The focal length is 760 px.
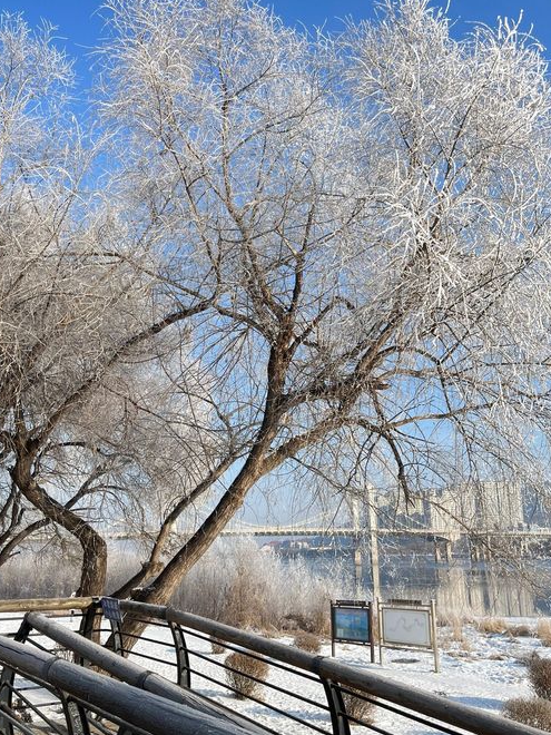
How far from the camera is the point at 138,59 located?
21.3 feet

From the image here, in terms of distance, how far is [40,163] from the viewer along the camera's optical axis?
7328 millimetres

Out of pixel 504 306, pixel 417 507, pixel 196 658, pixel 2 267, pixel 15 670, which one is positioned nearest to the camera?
pixel 15 670

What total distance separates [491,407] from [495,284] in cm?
117

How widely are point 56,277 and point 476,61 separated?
4.03 metres

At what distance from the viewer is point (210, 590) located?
2584cm

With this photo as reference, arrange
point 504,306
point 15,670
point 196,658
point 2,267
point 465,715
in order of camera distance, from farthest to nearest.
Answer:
point 196,658 > point 2,267 > point 504,306 > point 15,670 > point 465,715

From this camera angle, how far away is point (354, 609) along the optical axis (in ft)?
50.9

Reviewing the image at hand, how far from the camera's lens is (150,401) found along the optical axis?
869 centimetres

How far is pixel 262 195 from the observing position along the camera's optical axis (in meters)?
6.81

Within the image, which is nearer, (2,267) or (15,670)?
(15,670)

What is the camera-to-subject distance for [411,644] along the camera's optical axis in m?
15.6

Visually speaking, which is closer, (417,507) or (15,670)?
(15,670)

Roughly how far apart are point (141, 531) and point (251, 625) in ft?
47.1

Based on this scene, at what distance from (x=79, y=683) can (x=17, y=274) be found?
16.4 ft

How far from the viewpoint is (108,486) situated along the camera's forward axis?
35.3ft

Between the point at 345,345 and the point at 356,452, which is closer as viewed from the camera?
the point at 345,345

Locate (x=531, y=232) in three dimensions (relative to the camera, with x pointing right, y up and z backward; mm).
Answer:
(1935, 1022, -5701)

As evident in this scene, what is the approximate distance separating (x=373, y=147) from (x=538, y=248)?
195 cm

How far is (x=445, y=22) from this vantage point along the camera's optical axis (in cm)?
667

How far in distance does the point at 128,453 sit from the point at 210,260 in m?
3.58

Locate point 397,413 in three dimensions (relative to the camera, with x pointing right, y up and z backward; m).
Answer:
(1.18, -0.44, -7.25)

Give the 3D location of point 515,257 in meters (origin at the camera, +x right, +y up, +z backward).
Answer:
(1.73, 0.79, -5.41)
